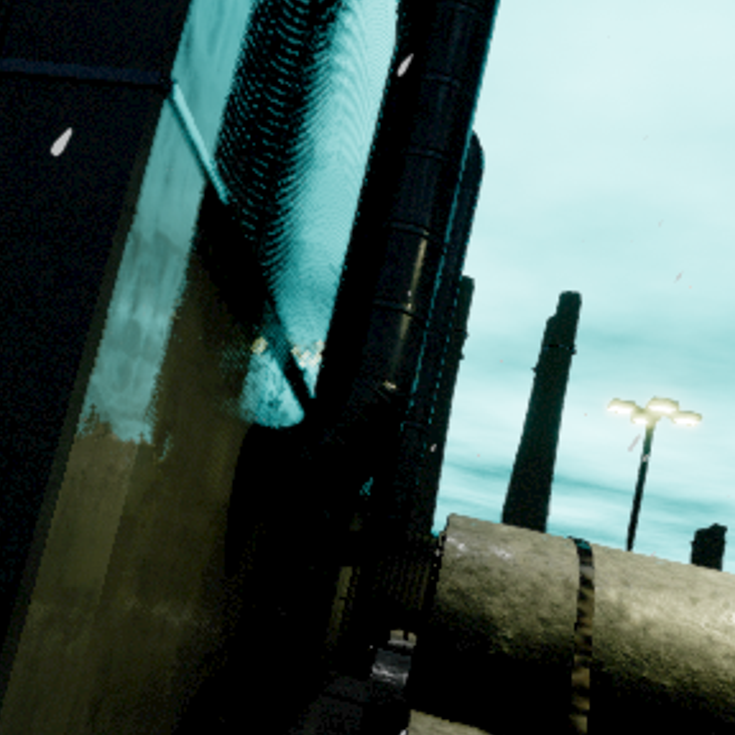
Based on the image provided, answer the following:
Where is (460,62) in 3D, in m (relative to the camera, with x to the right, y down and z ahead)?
(0.84, -3.14, 9.21)

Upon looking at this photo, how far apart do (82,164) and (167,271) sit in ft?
2.61

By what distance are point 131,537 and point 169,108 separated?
2797 millimetres

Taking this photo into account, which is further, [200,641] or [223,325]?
[200,641]

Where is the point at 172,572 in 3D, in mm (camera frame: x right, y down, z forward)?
(-1648, 1702, 6490)

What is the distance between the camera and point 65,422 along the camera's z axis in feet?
12.2

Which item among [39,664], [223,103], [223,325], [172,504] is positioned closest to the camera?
[39,664]

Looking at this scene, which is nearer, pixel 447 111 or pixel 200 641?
pixel 200 641

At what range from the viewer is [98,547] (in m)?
4.27

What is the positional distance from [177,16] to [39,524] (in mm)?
2687

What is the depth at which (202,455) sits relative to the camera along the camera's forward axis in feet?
22.3

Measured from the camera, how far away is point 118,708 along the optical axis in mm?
5699

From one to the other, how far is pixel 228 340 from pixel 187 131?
269 centimetres

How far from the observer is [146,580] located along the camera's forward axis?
5.86m

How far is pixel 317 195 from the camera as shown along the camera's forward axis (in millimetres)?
9676

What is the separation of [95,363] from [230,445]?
392 centimetres

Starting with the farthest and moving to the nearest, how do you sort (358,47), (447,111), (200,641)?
(358,47) → (447,111) → (200,641)

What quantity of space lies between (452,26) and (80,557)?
729 cm

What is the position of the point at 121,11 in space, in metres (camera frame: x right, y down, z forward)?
(-1.32, -1.86, 4.32)

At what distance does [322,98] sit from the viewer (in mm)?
9009

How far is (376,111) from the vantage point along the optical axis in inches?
509

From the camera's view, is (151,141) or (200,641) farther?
(200,641)

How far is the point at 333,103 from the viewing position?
31.5ft
